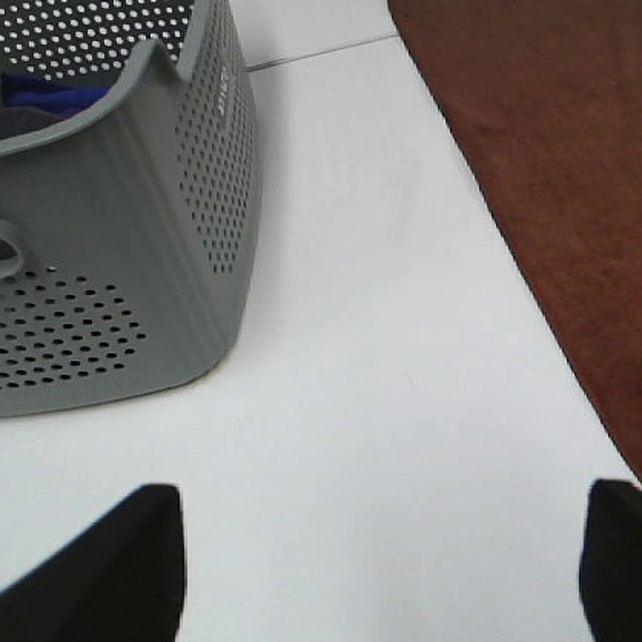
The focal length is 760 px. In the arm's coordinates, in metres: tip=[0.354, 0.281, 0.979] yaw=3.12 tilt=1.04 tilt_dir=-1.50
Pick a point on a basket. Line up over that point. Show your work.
Basket: pixel (119, 208)
Going straight down, the gripper lands: below the picture
Gap right in the picture: about -0.137 m
Gap up in the picture: about 0.215 m
Picture right, in the arm's axes = (cos(yaw), sin(yaw)) = (cos(3.12), sin(3.12)) = (-1.000, 0.022)
Picture up, in the arm's axes = (-sin(yaw), cos(yaw)) = (-0.022, -1.000)
Move = gap right * picture right + gap up * picture up = -0.137 * (-1.000, 0.022) + 0.215 * (-0.022, -1.000) = (0.132, -0.218) m
Goal = tip + move = (0.354, 0.281) + (0.132, -0.218) = (0.486, 0.063) m
Distance to move = sqrt(0.132^2 + (-0.218)^2) = 0.255 m
Lined up before the move (within 0.02 m)? 0.255 >= 0.02, so no
